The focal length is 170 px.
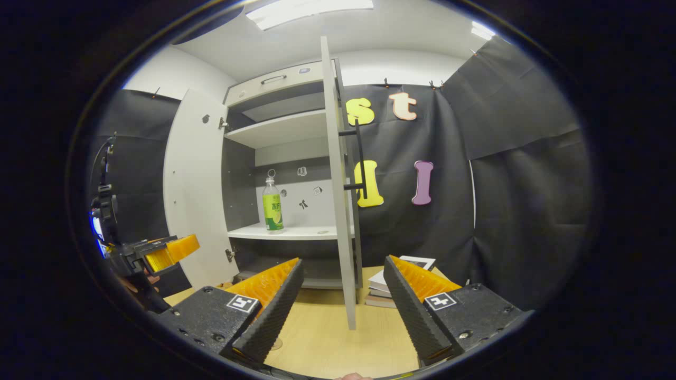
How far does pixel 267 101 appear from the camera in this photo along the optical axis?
573mm

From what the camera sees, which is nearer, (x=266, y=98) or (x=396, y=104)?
(x=266, y=98)

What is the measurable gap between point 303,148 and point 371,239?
2.302 feet

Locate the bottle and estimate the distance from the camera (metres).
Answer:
(272, 206), 0.543 metres

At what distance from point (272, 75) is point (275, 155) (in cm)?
43.8

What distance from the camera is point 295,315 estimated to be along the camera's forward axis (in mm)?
478

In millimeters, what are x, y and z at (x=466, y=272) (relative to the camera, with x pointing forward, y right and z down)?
(823, 910, 635)

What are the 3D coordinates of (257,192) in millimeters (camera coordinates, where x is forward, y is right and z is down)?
(783, -409, -10)

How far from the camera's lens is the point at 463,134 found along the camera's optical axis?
31.16 inches

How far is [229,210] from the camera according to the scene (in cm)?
58.7

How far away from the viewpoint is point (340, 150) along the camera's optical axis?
0.781ft

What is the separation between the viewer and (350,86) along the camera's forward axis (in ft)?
3.20

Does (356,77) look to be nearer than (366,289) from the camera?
No

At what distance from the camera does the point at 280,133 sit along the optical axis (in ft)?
2.05

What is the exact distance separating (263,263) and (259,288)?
0.73m

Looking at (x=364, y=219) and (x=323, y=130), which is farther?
(x=364, y=219)

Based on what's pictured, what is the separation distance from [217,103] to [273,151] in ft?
1.30

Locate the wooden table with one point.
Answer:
(327, 338)

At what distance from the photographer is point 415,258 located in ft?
2.45
